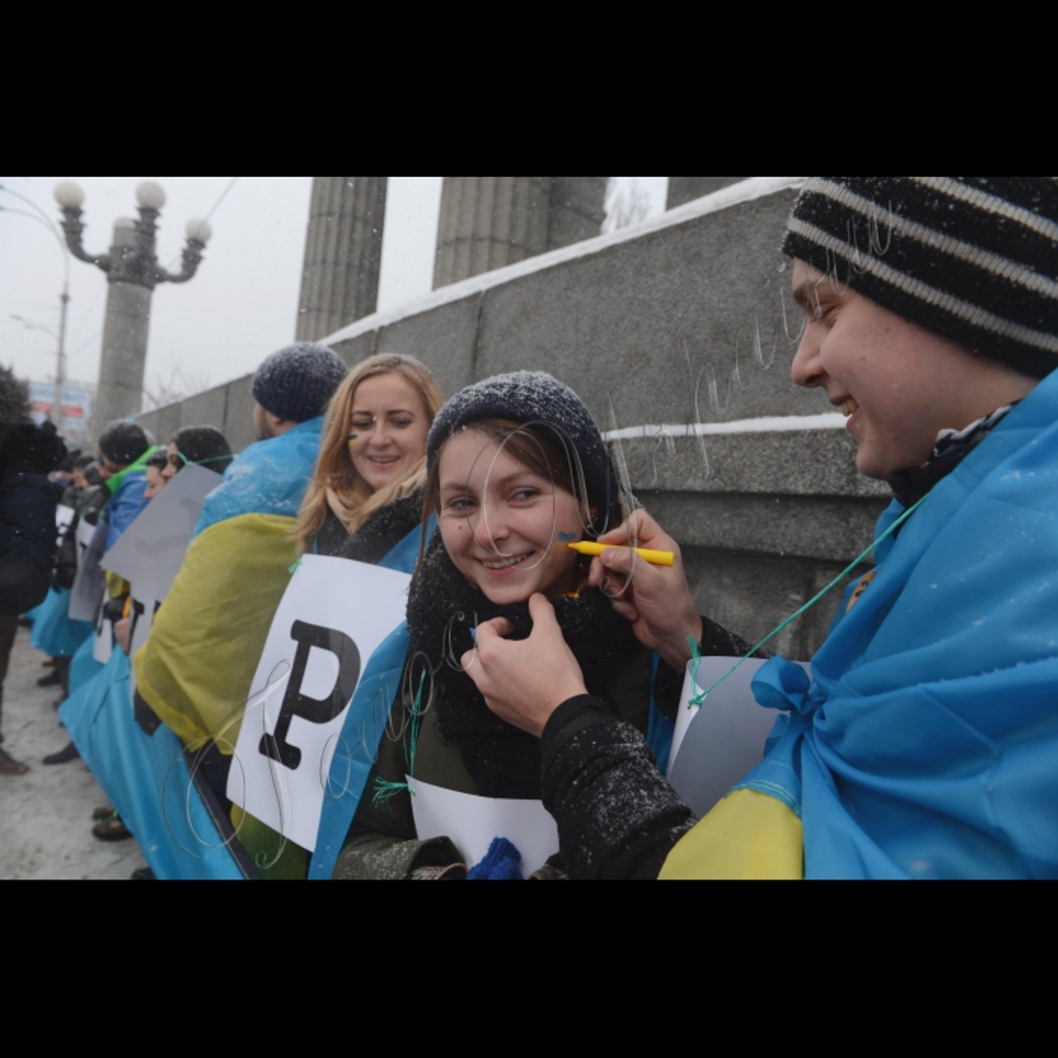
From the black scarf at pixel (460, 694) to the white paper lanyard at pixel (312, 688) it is twenty centimetres.
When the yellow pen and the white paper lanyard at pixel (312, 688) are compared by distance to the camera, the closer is the yellow pen.
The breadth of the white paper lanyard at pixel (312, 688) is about twenty-four centimetres.
